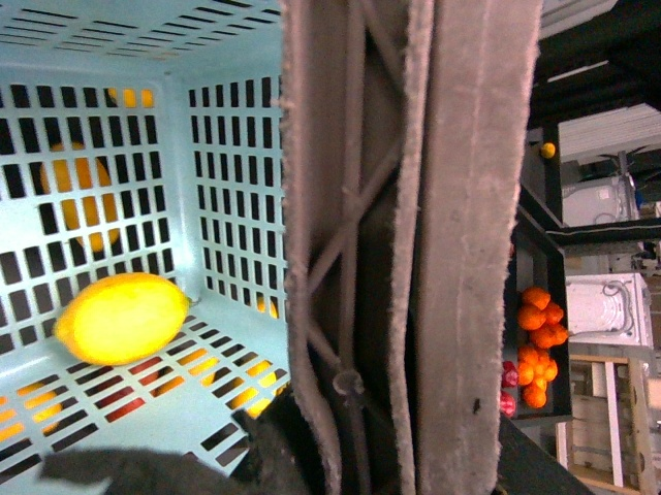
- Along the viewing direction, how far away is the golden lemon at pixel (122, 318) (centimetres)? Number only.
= 28.4
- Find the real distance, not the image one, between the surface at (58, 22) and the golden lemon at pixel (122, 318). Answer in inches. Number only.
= 7.1
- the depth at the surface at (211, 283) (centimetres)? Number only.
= 36.8
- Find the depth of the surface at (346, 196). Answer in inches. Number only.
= 3.1
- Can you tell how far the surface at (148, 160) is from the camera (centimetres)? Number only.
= 32.1
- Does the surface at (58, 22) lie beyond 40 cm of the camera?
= no
